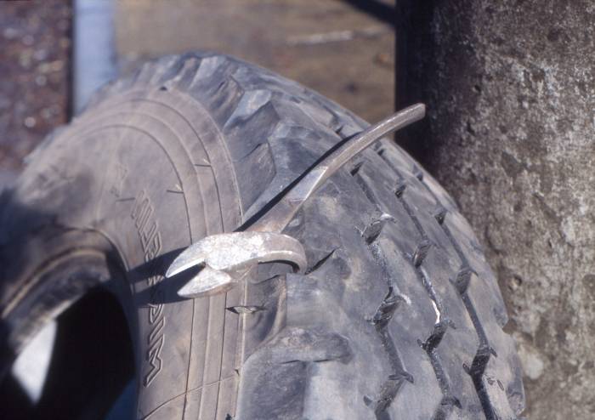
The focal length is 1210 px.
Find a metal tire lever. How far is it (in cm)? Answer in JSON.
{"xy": [268, 229], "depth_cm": 103.1}
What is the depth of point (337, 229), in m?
1.053
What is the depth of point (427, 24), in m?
1.240
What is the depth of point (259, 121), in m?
1.181
